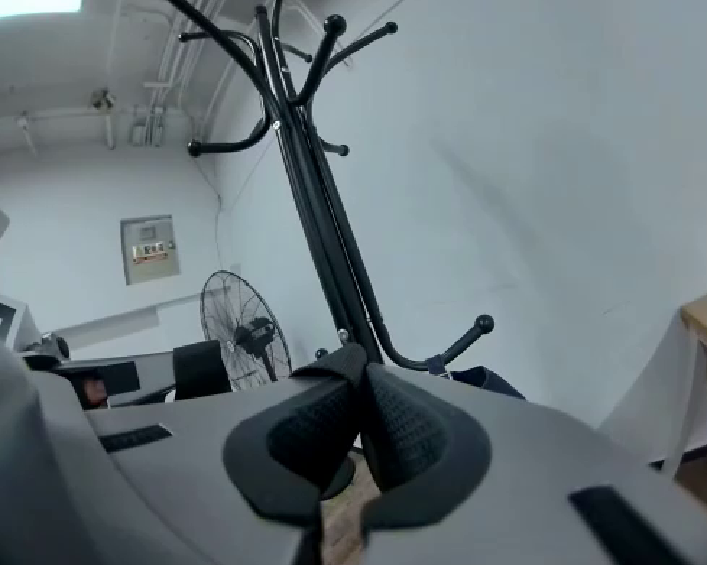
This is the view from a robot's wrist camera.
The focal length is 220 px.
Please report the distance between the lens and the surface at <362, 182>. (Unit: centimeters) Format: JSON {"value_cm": 87.1}
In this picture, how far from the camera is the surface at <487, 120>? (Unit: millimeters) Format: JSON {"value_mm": 504}
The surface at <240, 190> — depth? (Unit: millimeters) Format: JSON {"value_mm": 1707}
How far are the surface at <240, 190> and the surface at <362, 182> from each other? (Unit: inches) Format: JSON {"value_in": 54.5}
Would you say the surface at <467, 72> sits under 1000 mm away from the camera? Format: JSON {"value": true}
